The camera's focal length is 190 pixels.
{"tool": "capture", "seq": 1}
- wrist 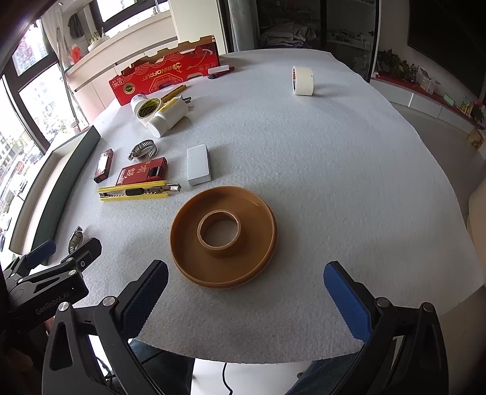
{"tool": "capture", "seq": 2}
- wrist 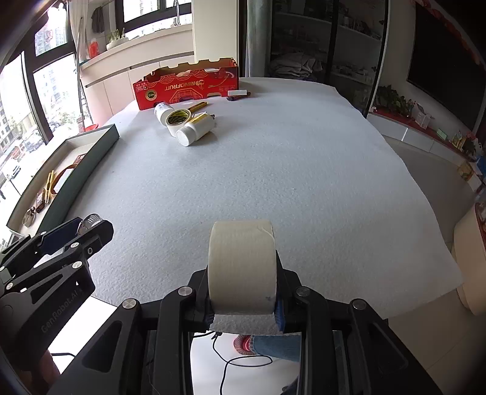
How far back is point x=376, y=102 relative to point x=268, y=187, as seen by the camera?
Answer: ~104.6 centimeters
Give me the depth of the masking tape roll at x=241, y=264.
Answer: ~7.5 centimeters
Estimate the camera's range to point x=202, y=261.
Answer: ~16.5 centimeters
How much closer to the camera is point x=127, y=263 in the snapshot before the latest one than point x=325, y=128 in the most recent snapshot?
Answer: 18.7 centimeters
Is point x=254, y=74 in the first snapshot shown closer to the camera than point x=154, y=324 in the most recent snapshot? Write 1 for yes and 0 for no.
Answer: 0
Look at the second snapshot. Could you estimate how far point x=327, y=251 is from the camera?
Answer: ~17.1 centimeters
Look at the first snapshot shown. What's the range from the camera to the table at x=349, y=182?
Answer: ~16.5 centimeters
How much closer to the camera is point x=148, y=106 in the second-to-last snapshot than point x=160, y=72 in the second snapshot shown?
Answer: 25.8 centimeters
